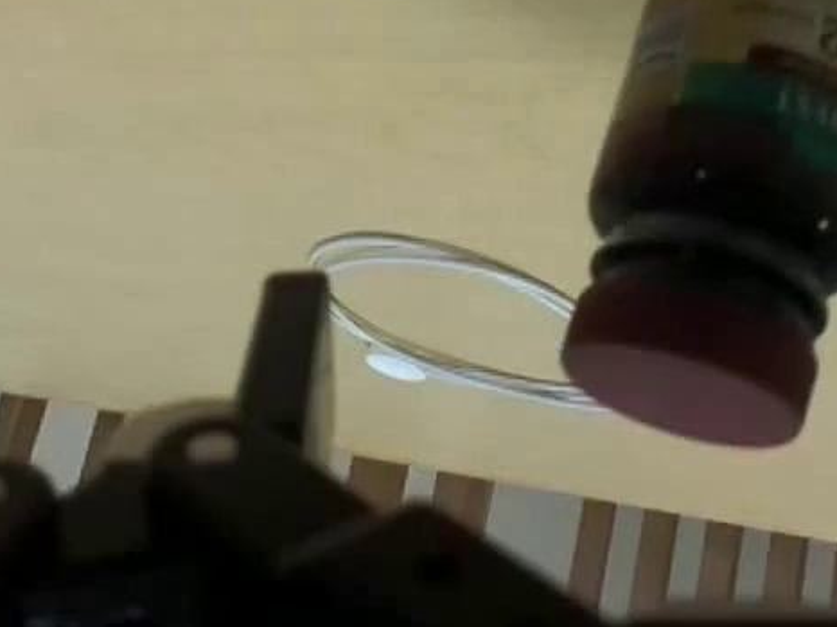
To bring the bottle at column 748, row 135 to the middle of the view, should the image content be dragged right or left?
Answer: Left.
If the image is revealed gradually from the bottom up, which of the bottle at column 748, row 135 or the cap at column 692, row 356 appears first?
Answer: The cap.
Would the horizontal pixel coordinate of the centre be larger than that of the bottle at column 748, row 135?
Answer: No.
